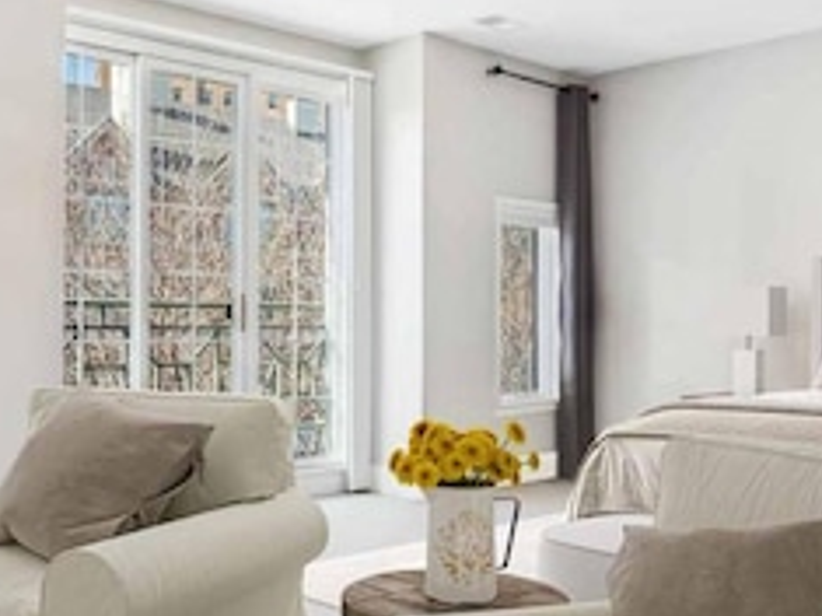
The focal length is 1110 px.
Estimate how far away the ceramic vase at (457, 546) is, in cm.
232.8
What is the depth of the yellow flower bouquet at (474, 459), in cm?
240.0
